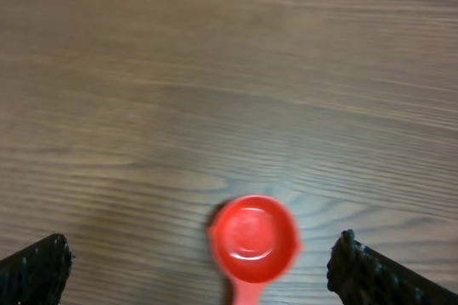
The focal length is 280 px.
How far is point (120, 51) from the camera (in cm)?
28.5
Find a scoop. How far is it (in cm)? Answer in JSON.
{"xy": [254, 239], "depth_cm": 22.2}
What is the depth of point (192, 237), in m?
0.23
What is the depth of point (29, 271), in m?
0.07
